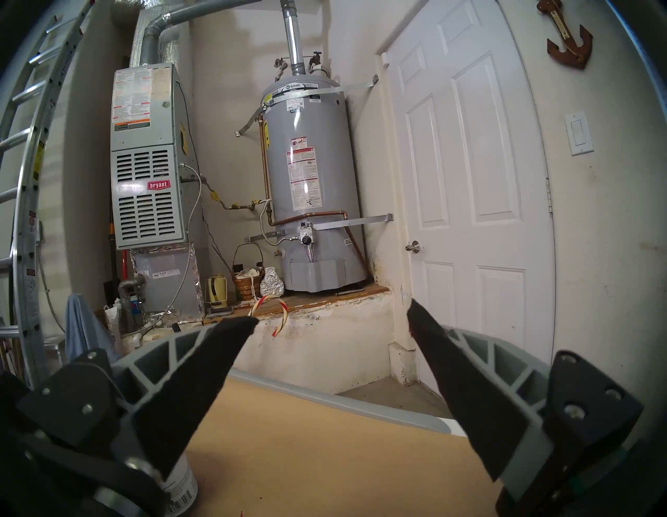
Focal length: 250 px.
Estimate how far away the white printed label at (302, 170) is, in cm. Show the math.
Real span ~ 38.3 cm
Edge pixels: (300, 149), (307, 208)
Span in the image = sqrt((307 - 300)**2 + (208 - 149)**2) = 59 px
Distance = focal length * real span / span in the image = 250 * 38.3 / 59 = 162.3 cm
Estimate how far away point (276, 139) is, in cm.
163.2
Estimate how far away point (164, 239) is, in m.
1.221
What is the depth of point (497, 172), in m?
0.856
